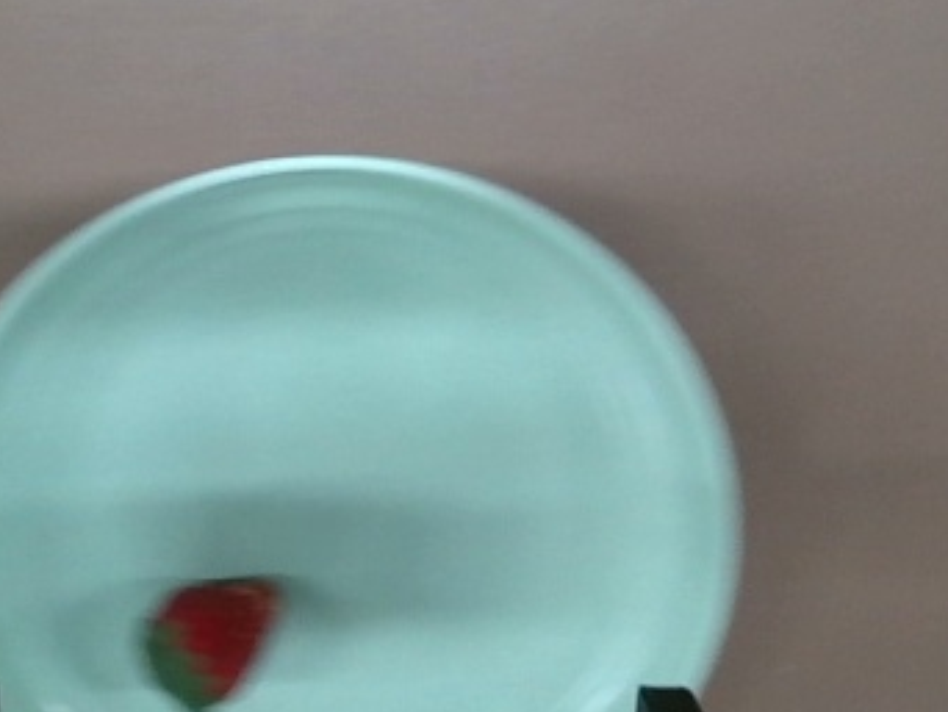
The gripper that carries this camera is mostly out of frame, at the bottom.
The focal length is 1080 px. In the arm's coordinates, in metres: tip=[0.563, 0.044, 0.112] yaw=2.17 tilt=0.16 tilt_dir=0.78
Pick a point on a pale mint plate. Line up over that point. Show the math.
Pale mint plate: pixel (364, 380)
Spot straight below the gripper: (334, 442)
Offset right in the image ≈ 0.007 m
Offset up in the image ≈ 0.016 m
Image right, in the arm's axes = (cos(yaw), sin(yaw)) = (cos(2.17), sin(2.17)) = (-0.564, 0.826)
Image up, in the arm's axes = (-sin(yaw), cos(yaw)) = (-0.826, -0.564)
Move = offset right * image right + offset up * image up = 0.007 * (-0.564, 0.826) + 0.016 * (-0.826, -0.564) = (-0.017, -0.003) m
New position = tip + move = (0.563, 0.044) + (-0.017, -0.003) = (0.546, 0.041) m
Distance to move = sqrt((-0.017)^2 + (-0.003)^2) = 0.017 m
Lined up before moving (within 0.02 m)? 0.017 < 0.02, so yes
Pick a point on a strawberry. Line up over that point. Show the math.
Strawberry: pixel (209, 624)
Spot straight below the gripper: (334, 442)
Offset right in the image ≈ -0.032 m
Offset up in the image ≈ -0.038 m
Image right, in the arm's axes = (cos(yaw), sin(yaw)) = (cos(2.17), sin(2.17)) = (-0.564, 0.826)
Image up, in the arm's axes = (-sin(yaw), cos(yaw)) = (-0.826, -0.564)
Move = offset right * image right + offset up * image up = -0.032 * (-0.564, 0.826) + (-0.038) * (-0.826, -0.564) = (0.049, -0.005) m
New position = tip + move = (0.563, 0.044) + (0.049, -0.005) = (0.612, 0.039) m
Distance to move = sqrt(0.049^2 + (-0.005)^2) = 0.049 m
Lined up before moving (within 0.02 m)? 0.049 >= 0.02, so no
